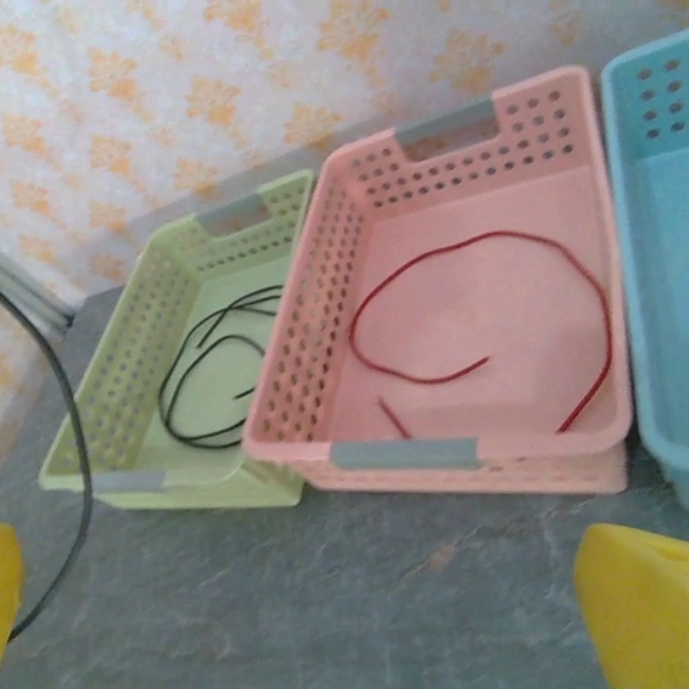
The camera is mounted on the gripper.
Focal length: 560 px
To line the gripper up with the blue basket at (679,92), it should move 10.0 inches right and 2.3 inches up.
Along the tool axis, the blue basket at (679,92) sits beyond the tool tip by 13.2 inches.
With respect to the fingers, the pink basket at (503,300) is located on the right.
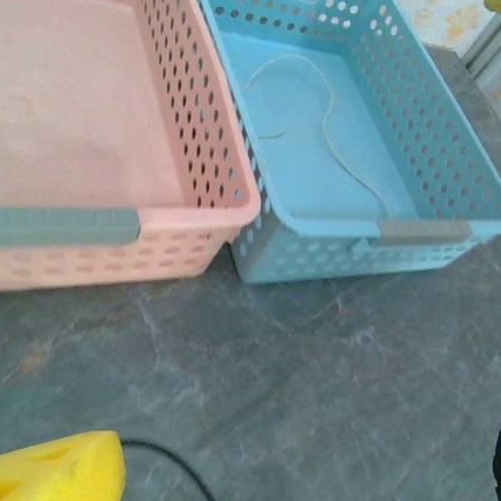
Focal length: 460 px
To line the gripper up with the blue basket at (398,129), it should move 3.4 inches right and 0.4 inches up.
Along the tool axis, the pink basket at (72,102) sits beyond the tool tip by 10.6 inches.
With respect to the fingers, the pink basket at (72,102) is located on the left.
